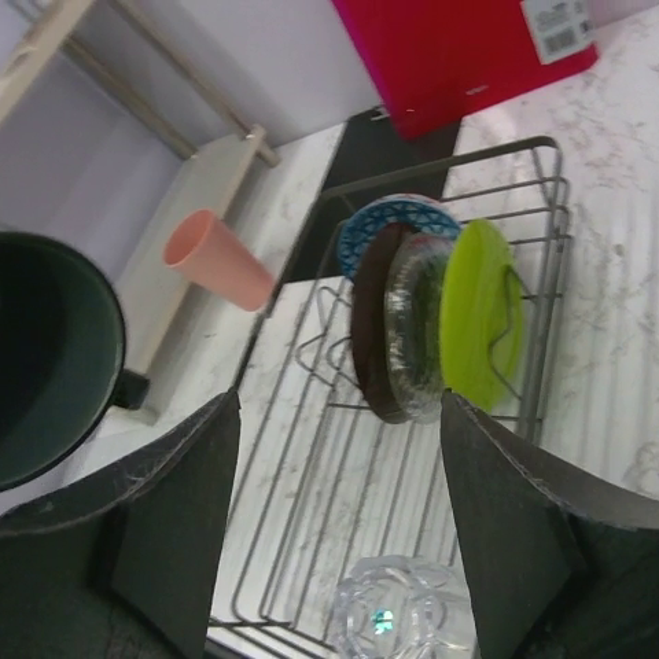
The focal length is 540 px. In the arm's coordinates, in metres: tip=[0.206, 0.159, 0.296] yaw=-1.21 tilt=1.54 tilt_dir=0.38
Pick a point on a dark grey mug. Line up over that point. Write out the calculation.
Dark grey mug: at (17, 330)
Spot straight below the gripper: (606, 592)
Offset right in the image ≈ -0.142 m
Offset up in the image ≈ 0.068 m
Image right, in the arm's axes = (cos(yaw), sin(yaw)) = (cos(-1.21), sin(-1.21)) = (0.353, -0.936)
Image up, in the arm's axes = (-sin(yaw), cos(yaw)) = (0.936, 0.353)
Move = offset right × image right + offset up × image up = -0.142 × (0.353, -0.936) + 0.068 × (0.936, 0.353) = (0.014, 0.157) m
Target = tip + move = (0.206, 0.159) + (0.014, 0.157) = (0.220, 0.316) m
Distance to move = √(0.014² + 0.157²) = 0.158 m
Lined up before moving (within 0.02 m)? 0.158 ≥ 0.02, so no
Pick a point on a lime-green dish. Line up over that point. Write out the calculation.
Lime-green dish: at (481, 301)
Spot straight below the gripper: (606, 592)
Offset right in the image ≈ -0.004 m
Offset up in the image ≈ 0.157 m
Image right, in the arm's axes = (cos(yaw), sin(yaw)) = (cos(-1.21), sin(-1.21)) = (0.353, -0.936)
Image up, in the arm's axes = (-sin(yaw), cos(yaw)) = (0.936, 0.353)
Move = offset right × image right + offset up × image up = -0.004 × (0.353, -0.936) + 0.157 × (0.936, 0.353) = (0.146, 0.059) m
Target = tip + move = (0.206, 0.159) + (0.146, 0.059) = (0.352, 0.218) m
Distance to move = √(0.146² + 0.059²) = 0.157 m
Lined up before moving (within 0.02 m)? 0.157 ≥ 0.02, so no
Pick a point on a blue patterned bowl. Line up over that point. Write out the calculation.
Blue patterned bowl: at (420, 212)
Spot straight below the gripper: (606, 592)
Offset right in the image ≈ -0.038 m
Offset up in the image ≈ 0.276 m
Image right, in the arm's axes = (cos(yaw), sin(yaw)) = (cos(-1.21), sin(-1.21)) = (0.353, -0.936)
Image up, in the arm's axes = (-sin(yaw), cos(yaw)) = (0.936, 0.353)
Move = offset right × image right + offset up × image up = -0.038 × (0.353, -0.936) + 0.276 × (0.936, 0.353) = (0.245, 0.133) m
Target = tip + move = (0.206, 0.159) + (0.245, 0.133) = (0.451, 0.292) m
Distance to move = √(0.245² + 0.133²) = 0.279 m
Lined up before moving (within 0.02 m)? 0.279 ≥ 0.02, so no
